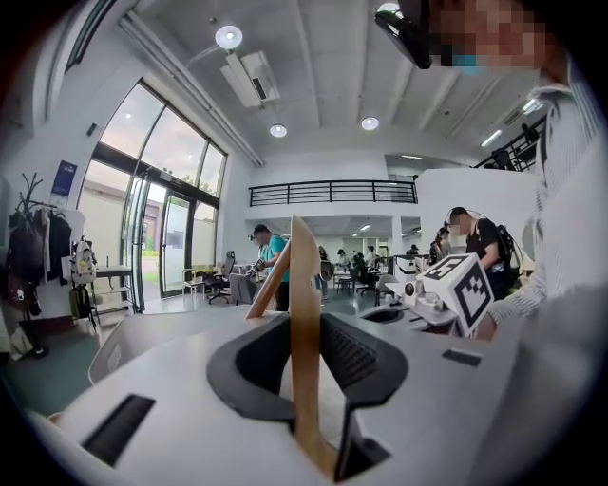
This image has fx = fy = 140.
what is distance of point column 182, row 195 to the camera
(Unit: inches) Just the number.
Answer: 112.7
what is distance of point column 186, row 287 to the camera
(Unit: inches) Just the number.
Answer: 121.0
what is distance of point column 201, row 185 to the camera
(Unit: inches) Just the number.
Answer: 138.3
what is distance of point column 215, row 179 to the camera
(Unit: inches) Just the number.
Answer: 159.1
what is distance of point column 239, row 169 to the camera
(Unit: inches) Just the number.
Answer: 186.7
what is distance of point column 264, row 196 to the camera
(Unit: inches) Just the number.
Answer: 211.9
